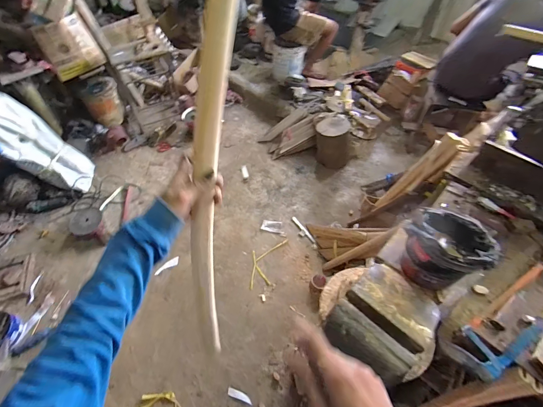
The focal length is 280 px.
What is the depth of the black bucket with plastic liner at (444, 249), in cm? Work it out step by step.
Edges: (401, 255), (501, 255)
True span ≈ 20.7 cm
Span in pixels = 501 - 401 = 100 px
Depth = focal length × true span / span in pixels = 280 × 20.7 / 100 = 58.0 cm
